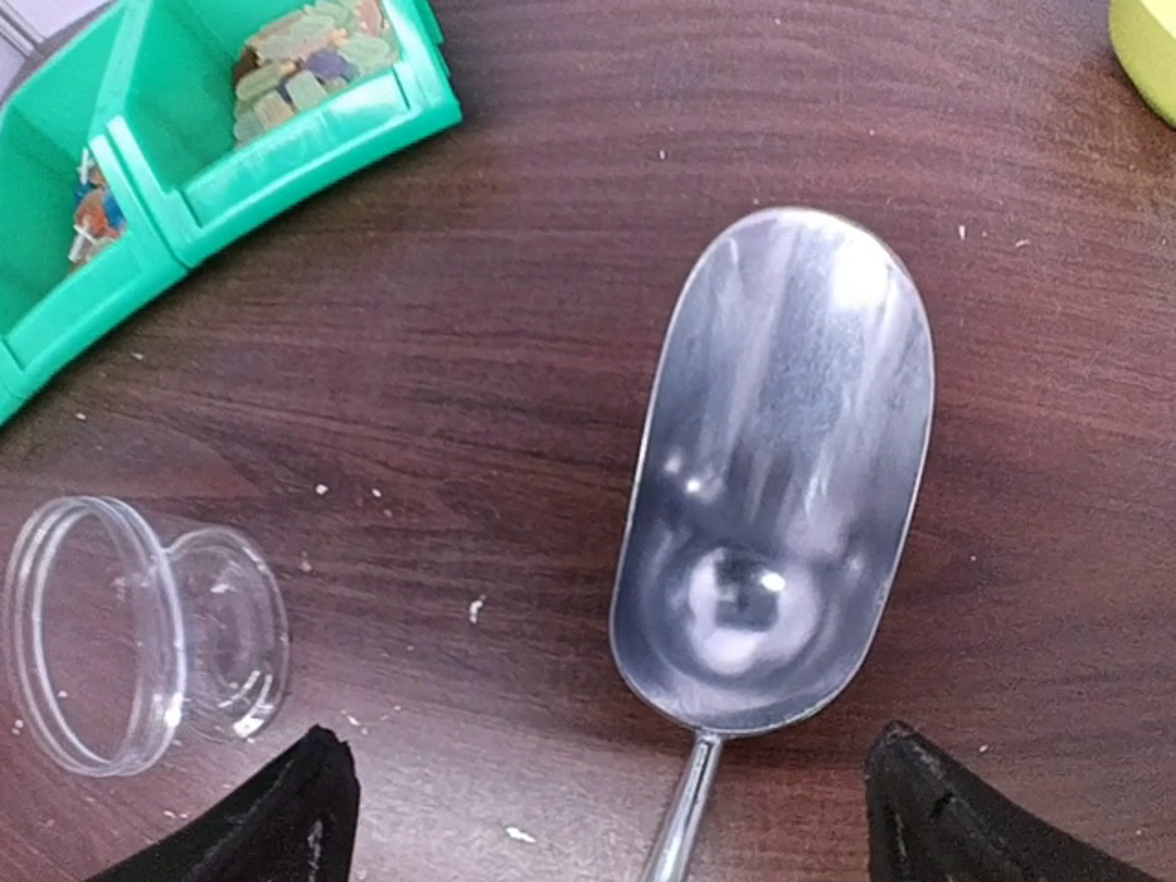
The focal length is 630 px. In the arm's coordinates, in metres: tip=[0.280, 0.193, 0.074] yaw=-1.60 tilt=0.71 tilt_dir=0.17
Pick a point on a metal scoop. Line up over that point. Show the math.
Metal scoop: pixel (772, 478)
Going straight down, the gripper lands at: (651, 709)
Offset right in the picture ≈ 0.030 m
Offset up in the picture ≈ 0.052 m
Picture right, in the arm's axes = (cos(yaw), sin(yaw)) = (cos(-1.60), sin(-1.60)) = (-0.029, -1.000)
Picture up, in the arm's axes = (-sin(yaw), cos(yaw)) = (1.000, -0.029)
Move = offset right × picture right + offset up × picture up = 0.030 × (-0.029, -1.000) + 0.052 × (1.000, -0.029) = (0.051, -0.032) m
Target = tip + move = (0.280, 0.193) + (0.051, -0.032) = (0.331, 0.161) m
Distance to move = √(0.051² + (-0.032)²) = 0.060 m
Already lined up (within 0.02 m)? 0.060 ≥ 0.02, so no
